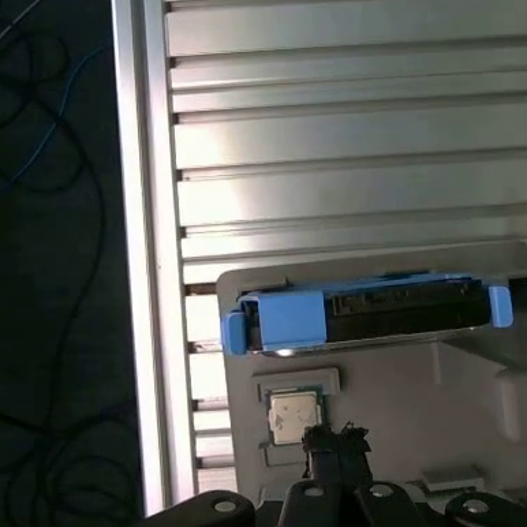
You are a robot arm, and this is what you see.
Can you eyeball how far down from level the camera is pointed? 87 degrees.
